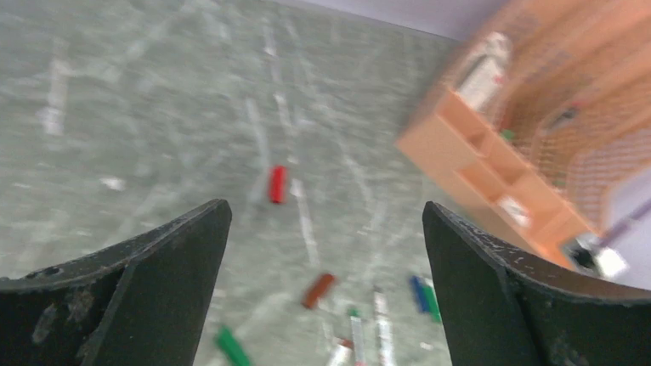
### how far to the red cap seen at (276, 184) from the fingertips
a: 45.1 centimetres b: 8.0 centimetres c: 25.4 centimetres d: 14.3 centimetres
c

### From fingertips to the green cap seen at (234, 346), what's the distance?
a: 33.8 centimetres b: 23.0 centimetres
b

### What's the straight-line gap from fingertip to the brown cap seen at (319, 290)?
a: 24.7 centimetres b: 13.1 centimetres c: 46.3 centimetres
a

